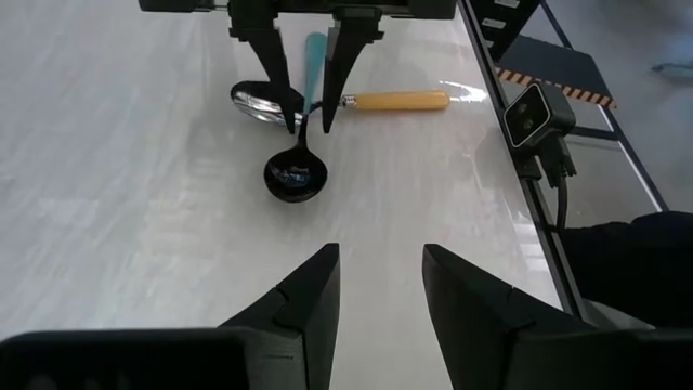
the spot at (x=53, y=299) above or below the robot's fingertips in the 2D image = below
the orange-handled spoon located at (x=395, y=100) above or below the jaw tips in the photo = above
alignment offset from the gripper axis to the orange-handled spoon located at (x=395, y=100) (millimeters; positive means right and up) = 28, 32
